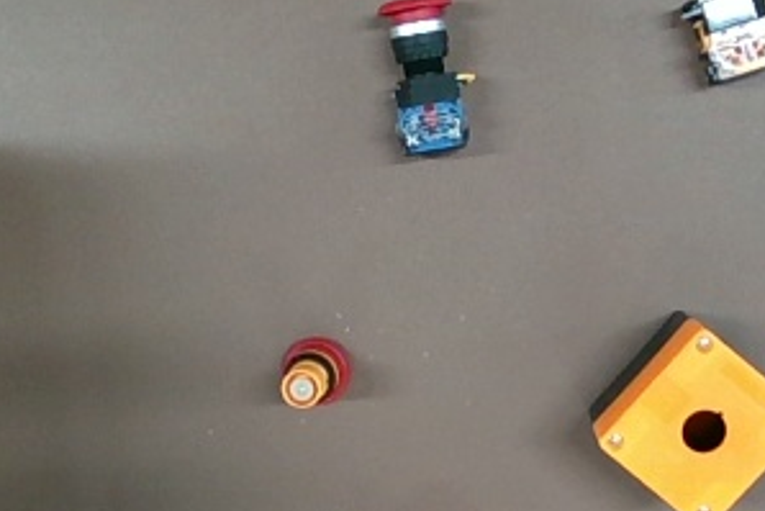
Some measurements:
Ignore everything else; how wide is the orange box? 8.2 centimetres
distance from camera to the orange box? 49.3 centimetres
